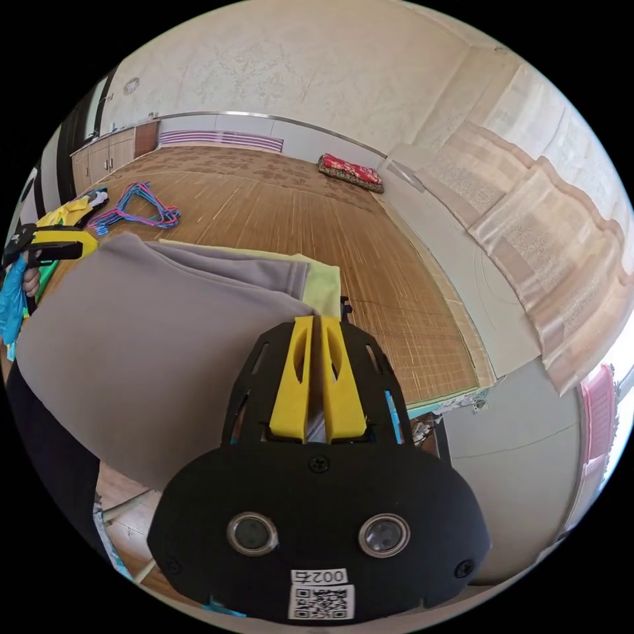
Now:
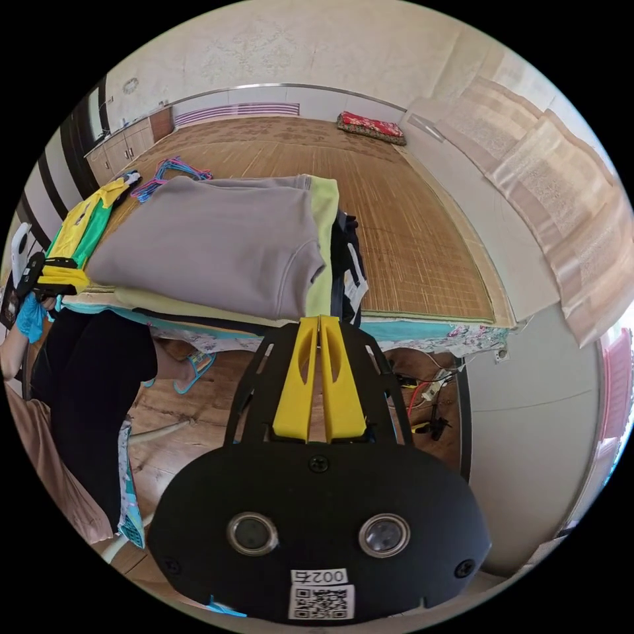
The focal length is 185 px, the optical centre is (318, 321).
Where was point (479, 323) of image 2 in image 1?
[465, 393]
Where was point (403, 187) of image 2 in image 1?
[385, 244]
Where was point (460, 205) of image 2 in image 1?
[439, 260]
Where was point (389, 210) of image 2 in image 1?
[375, 274]
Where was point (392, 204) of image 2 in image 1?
[377, 266]
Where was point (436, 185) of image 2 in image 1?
[415, 239]
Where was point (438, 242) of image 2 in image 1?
[424, 309]
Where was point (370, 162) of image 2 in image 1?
[351, 214]
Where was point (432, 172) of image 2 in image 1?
[410, 224]
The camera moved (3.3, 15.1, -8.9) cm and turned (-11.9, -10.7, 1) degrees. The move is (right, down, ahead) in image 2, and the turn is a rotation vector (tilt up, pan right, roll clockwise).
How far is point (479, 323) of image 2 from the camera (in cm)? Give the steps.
In image 1: (465, 393)
Lens distortion: too large to triangulate
Depth by eye ~ 55.7 cm
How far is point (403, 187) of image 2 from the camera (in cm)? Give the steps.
In image 1: (385, 244)
Lens distortion: too large to triangulate
Depth by eye ~ 80.4 cm
